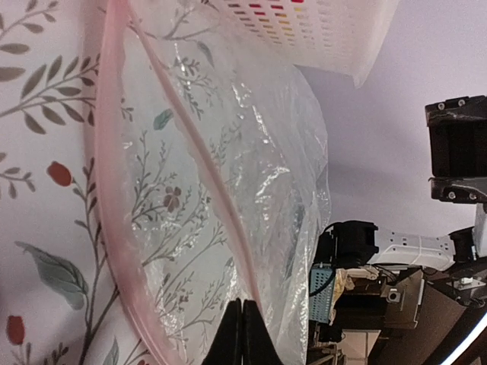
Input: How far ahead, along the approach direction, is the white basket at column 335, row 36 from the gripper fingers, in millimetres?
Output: Around 112 millimetres
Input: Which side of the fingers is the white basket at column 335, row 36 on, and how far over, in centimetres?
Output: Right 6.2 centimetres
